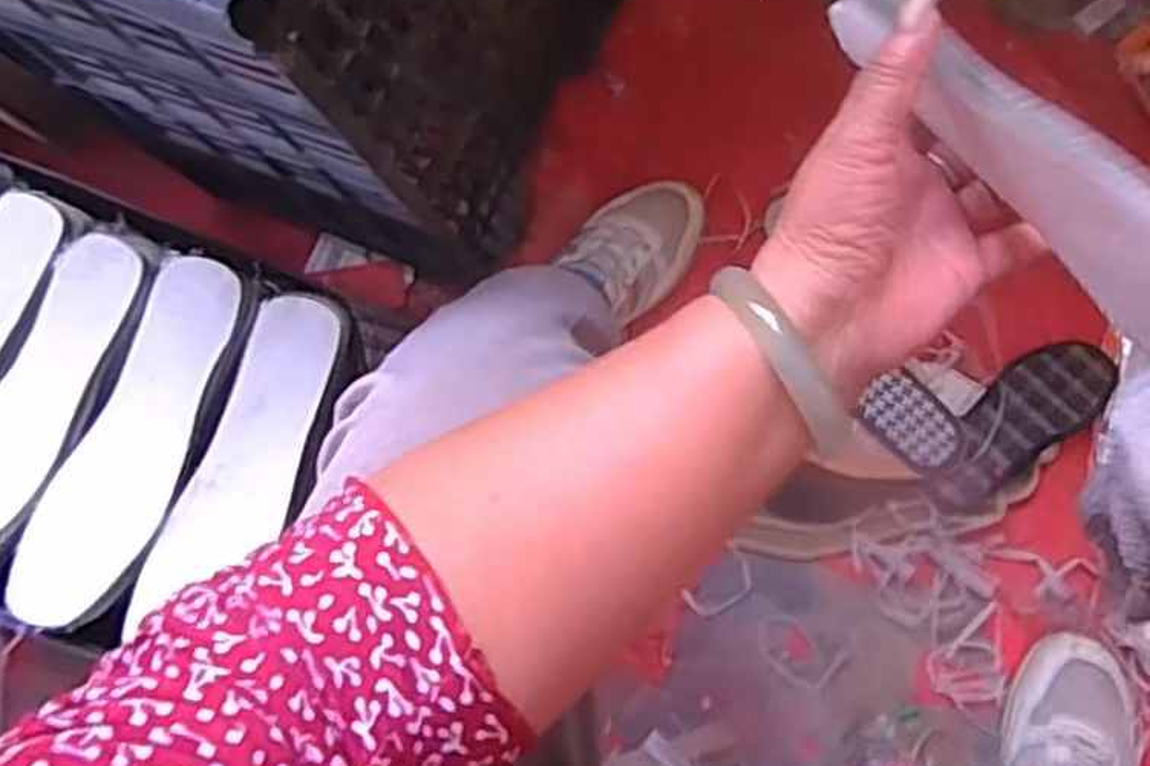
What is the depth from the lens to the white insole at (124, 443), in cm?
60.2
